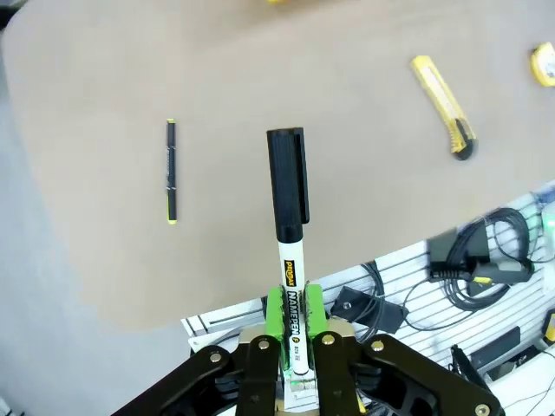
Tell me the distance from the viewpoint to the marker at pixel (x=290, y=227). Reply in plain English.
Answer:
Seen from the camera, the marker at pixel (x=290, y=227) lies at a depth of 13.0 centimetres.
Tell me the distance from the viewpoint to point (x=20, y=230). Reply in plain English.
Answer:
Seen from the camera, point (x=20, y=230) lies at a depth of 135.9 centimetres.
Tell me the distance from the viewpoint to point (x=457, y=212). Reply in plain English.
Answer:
Seen from the camera, point (x=457, y=212) lies at a depth of 38.2 centimetres.
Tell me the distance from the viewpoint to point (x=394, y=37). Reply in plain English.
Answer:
Seen from the camera, point (x=394, y=37) lies at a depth of 32.7 centimetres.
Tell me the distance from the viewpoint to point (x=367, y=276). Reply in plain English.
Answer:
Seen from the camera, point (x=367, y=276) lies at a depth of 55.2 centimetres.
